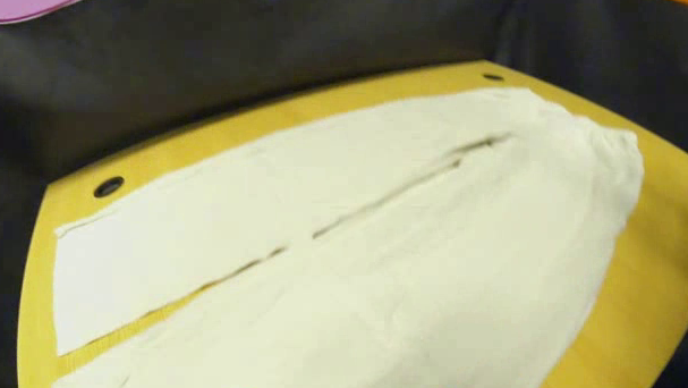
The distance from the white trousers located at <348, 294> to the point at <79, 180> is 19.9 inches.
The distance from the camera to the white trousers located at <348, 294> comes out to 11.3 inches.
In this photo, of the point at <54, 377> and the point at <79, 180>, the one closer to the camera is the point at <54, 377>.
